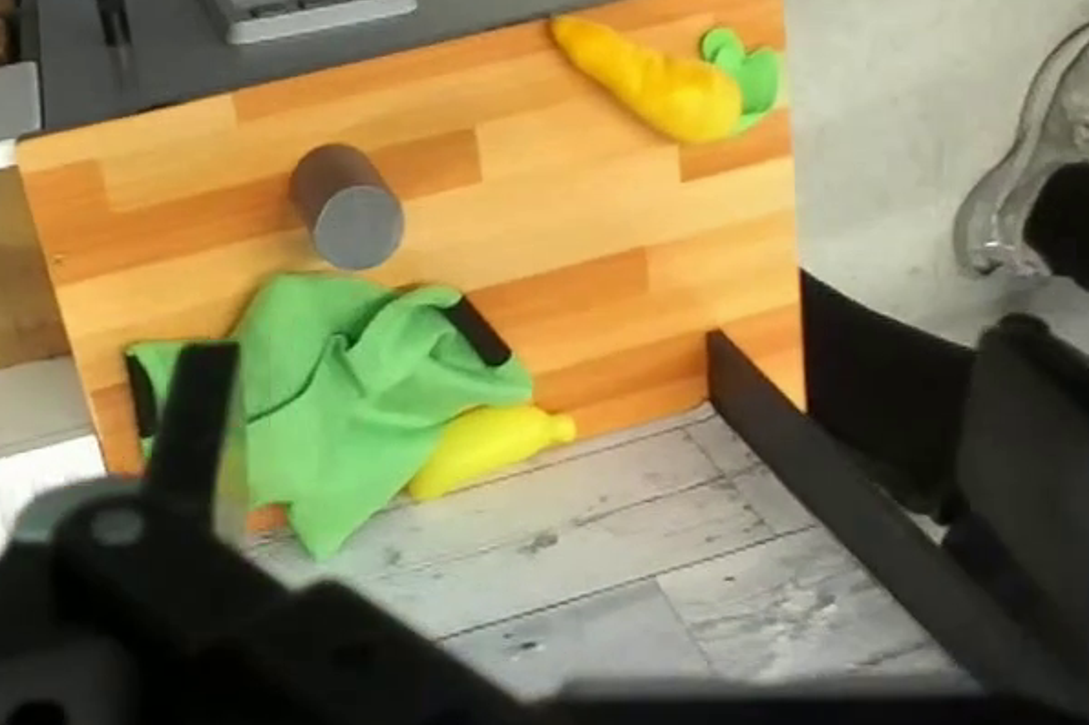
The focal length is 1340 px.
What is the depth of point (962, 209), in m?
1.382
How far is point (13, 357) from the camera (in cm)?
79.9
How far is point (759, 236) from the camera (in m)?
0.735
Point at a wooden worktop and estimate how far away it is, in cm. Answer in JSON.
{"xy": [570, 221], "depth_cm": 71.5}
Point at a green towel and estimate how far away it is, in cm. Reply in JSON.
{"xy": [340, 404], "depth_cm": 68.7}
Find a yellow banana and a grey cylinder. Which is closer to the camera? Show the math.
Yellow banana: at (479, 451), depth ≈ 71.9 cm
Grey cylinder: at (344, 205), depth ≈ 61.9 cm
Comparison: 61.9 < 71.9
Answer: grey cylinder
